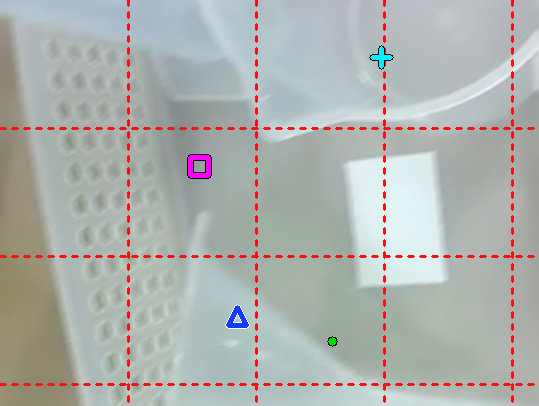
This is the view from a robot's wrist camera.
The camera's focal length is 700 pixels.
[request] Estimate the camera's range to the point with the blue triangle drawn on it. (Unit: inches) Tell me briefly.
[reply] About 12.1 inches from the camera.
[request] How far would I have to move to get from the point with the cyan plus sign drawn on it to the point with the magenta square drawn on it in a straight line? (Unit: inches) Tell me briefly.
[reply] About 3.6 inches.
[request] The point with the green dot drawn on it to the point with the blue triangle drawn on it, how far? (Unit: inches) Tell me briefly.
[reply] Straight line: 1.8 inches.
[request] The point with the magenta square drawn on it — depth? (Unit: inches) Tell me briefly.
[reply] Roughly 12.2 inches.
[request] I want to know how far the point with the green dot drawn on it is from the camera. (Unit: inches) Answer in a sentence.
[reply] Its depth is about 11.5 inches.
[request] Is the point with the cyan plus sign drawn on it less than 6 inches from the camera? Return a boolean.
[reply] False
